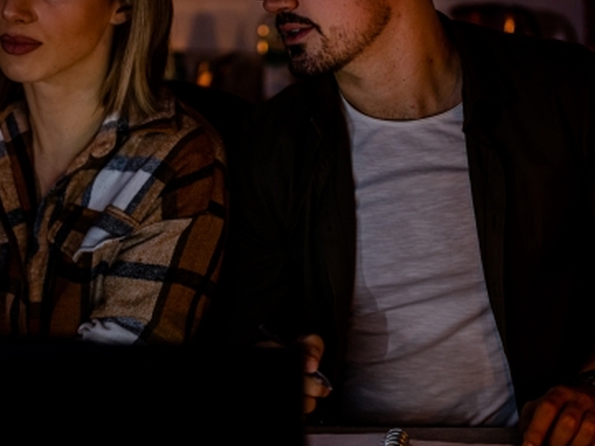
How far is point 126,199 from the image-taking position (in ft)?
5.88

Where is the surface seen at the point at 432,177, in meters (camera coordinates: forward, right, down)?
(1.92, 0.17, -0.06)

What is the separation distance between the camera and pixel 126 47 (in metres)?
1.92

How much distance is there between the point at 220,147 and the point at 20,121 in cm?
26

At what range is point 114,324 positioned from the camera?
5.67ft

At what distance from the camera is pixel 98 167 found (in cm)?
184

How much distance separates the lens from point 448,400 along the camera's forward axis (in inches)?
73.5

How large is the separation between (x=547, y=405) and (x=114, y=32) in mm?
816

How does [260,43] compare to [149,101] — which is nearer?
[149,101]

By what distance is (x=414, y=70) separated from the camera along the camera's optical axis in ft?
6.50

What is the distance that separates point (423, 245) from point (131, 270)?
1.22 feet

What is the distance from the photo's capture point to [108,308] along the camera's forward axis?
1751 millimetres

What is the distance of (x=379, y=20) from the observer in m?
1.94

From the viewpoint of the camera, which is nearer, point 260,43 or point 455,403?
point 455,403

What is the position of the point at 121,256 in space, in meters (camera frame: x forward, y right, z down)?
(1.77, -0.20, 0.04)

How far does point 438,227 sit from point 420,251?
4cm

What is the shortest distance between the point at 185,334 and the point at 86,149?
27 cm

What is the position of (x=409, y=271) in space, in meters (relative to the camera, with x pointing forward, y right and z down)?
(1.89, 0.14, 0.06)

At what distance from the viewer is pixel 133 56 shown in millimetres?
1906

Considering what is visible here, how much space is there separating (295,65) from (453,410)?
1.53 ft
